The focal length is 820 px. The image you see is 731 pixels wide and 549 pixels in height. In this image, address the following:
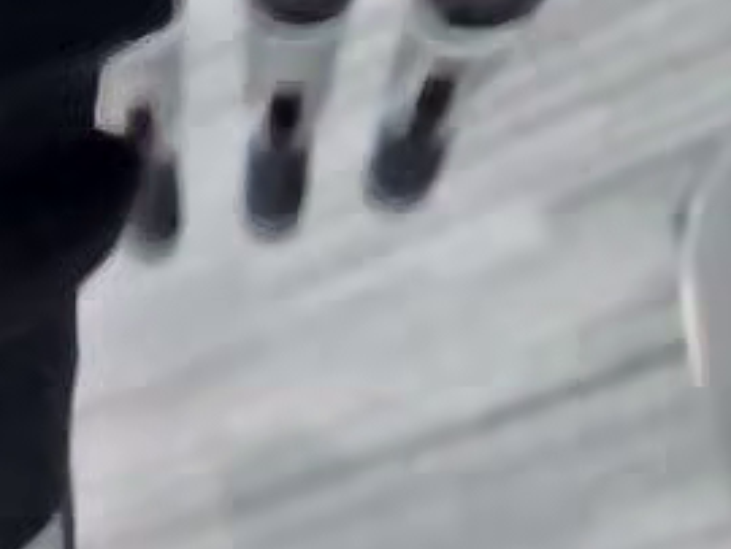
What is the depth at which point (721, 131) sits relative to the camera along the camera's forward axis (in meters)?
0.499

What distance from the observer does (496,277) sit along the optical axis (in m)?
0.503

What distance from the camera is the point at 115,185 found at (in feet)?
0.216

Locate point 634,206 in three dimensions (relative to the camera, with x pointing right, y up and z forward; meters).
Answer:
(0.149, 0.038, 0.499)

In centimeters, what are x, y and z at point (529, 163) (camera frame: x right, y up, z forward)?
(9.4, 6.6, 51.0)

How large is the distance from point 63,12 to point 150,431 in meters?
0.494

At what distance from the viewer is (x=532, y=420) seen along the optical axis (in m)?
0.489

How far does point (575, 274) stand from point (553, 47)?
0.138 metres

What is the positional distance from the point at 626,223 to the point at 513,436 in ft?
0.452

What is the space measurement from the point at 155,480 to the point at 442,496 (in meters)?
0.181

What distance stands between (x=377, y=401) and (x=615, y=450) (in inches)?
5.19

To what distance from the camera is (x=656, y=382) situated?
484 millimetres

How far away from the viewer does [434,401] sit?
497 mm

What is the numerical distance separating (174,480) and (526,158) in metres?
0.296

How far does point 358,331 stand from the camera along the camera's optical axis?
1.669 feet

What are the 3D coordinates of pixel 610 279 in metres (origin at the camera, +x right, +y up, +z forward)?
(0.135, -0.003, 0.495)

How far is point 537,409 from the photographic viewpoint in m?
0.490

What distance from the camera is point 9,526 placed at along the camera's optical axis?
68mm

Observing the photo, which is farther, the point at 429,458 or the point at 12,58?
the point at 429,458
